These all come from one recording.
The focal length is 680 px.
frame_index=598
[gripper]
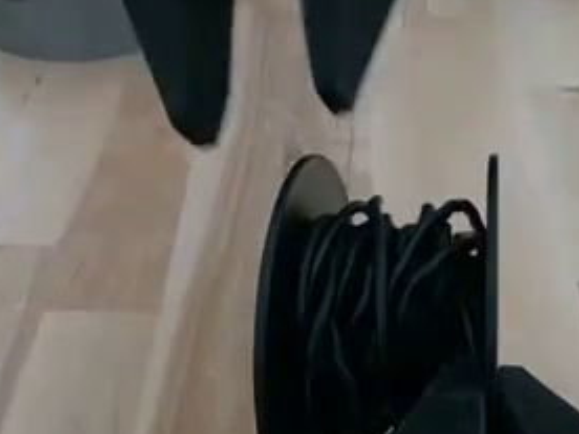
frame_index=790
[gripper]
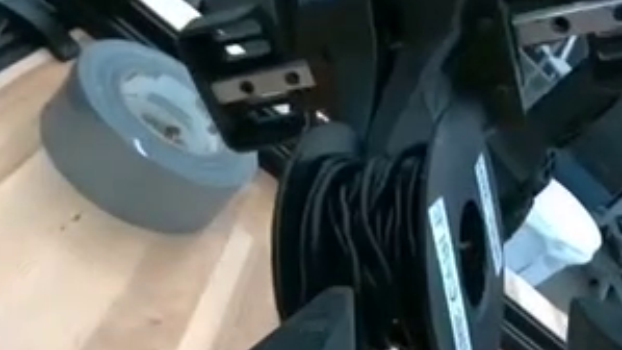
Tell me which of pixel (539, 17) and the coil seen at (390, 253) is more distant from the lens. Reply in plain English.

pixel (539, 17)

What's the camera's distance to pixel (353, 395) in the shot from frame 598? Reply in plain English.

Depth: 116 mm.

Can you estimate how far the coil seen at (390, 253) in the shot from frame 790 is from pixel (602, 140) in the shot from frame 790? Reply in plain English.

approx 3003 mm

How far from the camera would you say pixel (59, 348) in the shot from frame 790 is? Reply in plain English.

The camera is 347 mm from pixel (59, 348) in the shot from frame 790.

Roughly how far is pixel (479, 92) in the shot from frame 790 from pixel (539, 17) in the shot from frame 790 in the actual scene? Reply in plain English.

~32 mm

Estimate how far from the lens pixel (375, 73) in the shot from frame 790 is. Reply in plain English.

Its depth is about 197 mm.

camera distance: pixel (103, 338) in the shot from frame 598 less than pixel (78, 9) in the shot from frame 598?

Yes.

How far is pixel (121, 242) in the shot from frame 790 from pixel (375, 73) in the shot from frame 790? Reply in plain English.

approx 273 mm

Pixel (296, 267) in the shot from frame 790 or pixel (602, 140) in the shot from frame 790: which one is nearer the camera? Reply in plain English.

Pixel (296, 267) in the shot from frame 790 is nearer the lens.

